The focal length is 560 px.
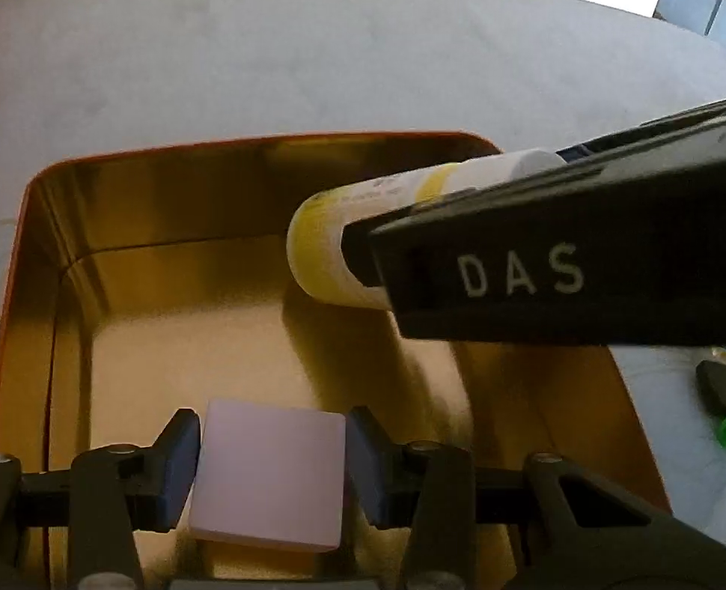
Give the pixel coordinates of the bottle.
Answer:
(338, 237)

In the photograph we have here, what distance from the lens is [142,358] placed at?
0.21 m

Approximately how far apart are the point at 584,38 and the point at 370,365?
40.3 centimetres

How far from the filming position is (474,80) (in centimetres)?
36.4

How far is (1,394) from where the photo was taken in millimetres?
128

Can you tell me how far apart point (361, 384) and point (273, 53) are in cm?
24.6

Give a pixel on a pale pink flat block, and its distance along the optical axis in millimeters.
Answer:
(269,475), 141 millimeters

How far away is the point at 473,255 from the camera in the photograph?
0.238ft

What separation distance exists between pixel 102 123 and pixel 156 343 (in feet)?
0.51

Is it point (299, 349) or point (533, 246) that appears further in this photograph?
point (299, 349)

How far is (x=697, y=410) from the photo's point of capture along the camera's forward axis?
0.23 metres

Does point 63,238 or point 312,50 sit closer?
point 63,238

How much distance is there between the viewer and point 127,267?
0.22 m

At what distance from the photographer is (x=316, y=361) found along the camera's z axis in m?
0.22

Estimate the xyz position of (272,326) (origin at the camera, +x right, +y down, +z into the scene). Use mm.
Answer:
(-37, 13, 225)

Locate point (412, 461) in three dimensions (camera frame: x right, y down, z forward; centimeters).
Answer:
(1.0, 3.3, 10.7)

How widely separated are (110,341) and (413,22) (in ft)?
1.11

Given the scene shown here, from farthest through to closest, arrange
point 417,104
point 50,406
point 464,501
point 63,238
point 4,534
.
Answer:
point 417,104 → point 63,238 → point 50,406 → point 464,501 → point 4,534

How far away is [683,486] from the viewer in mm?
208
